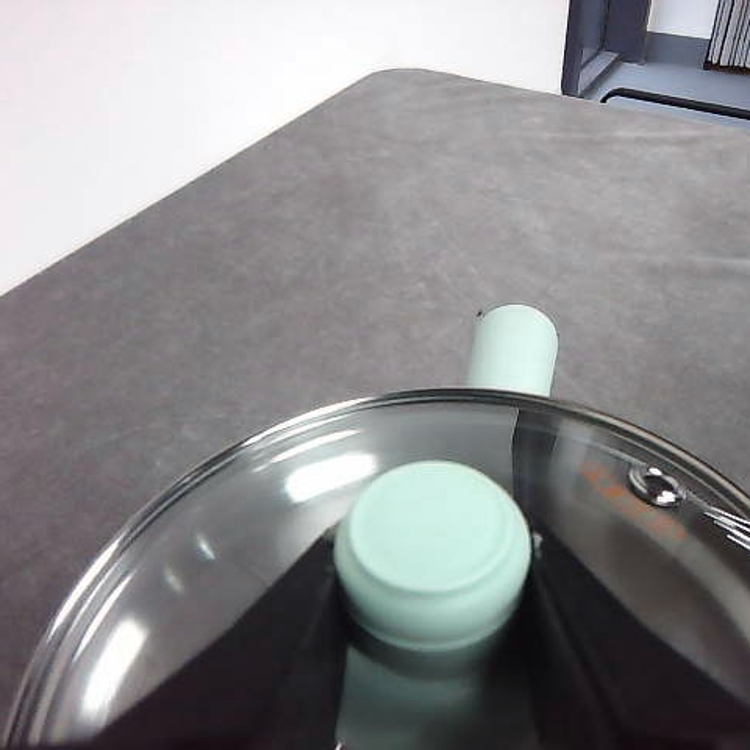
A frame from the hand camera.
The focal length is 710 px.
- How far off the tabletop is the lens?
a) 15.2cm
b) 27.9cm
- b) 27.9cm
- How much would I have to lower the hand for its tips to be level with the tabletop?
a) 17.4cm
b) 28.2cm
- a) 17.4cm
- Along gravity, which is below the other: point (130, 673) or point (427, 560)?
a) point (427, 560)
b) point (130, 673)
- b) point (130, 673)
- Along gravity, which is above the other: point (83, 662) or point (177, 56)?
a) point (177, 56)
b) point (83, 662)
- b) point (83, 662)
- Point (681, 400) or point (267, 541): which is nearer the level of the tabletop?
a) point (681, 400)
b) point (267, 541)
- a) point (681, 400)
